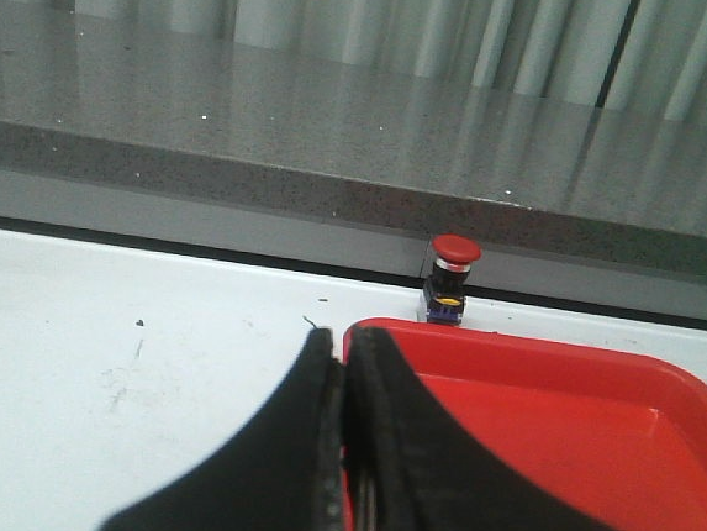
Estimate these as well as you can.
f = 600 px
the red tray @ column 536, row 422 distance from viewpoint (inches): 16.3
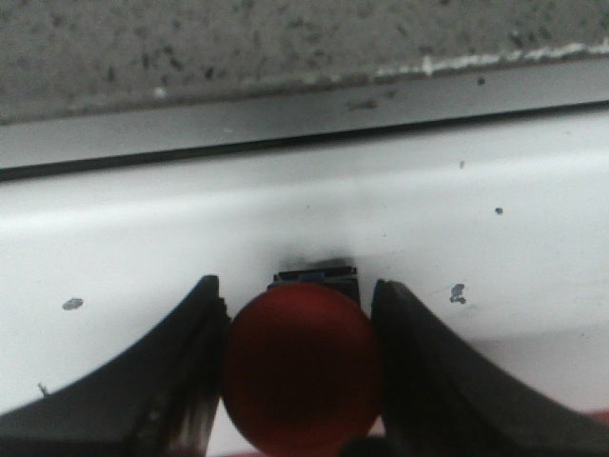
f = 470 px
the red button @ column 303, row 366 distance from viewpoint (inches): 3.9
